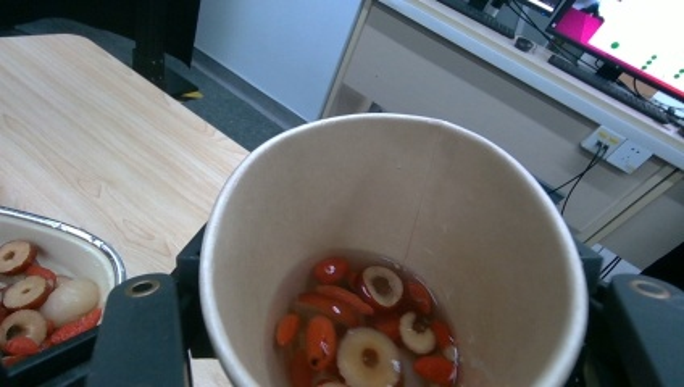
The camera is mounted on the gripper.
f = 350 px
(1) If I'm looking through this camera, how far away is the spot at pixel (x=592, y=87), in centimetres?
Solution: 120.2 centimetres.
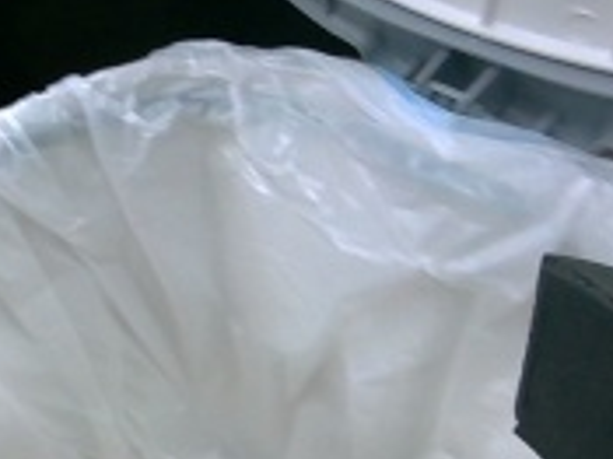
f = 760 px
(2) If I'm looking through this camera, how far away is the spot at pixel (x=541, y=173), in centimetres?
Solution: 20.0 centimetres.
